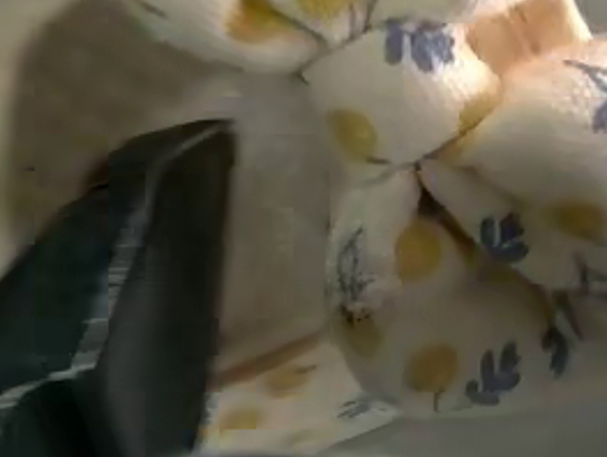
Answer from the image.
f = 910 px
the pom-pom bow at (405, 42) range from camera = 7.8 cm
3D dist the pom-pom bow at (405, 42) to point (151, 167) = 2.9 cm
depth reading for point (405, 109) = 7.9 cm
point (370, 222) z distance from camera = 8.9 cm
